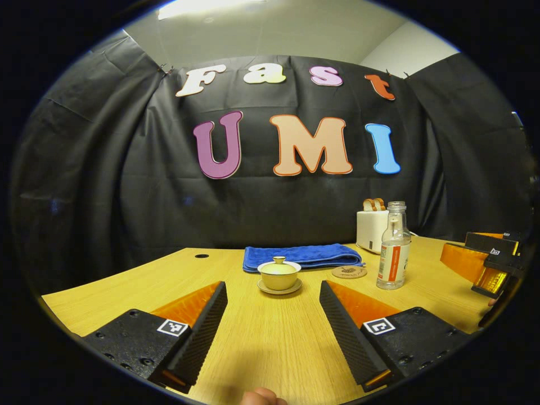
Question: Which one is farther, camera-wise: point x=332, y=107 or point x=145, y=261? Answer in JSON.
Answer: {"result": "point x=332, y=107"}

Question: What is the distance between the camera and point x=176, y=255 in centimetres? Answer in JSON.
Answer: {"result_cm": 59.4}

Question: Guess how far point x=268, y=124 is from the lens. (in centimetres) Answer in JSON.
Answer: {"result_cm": 74.2}

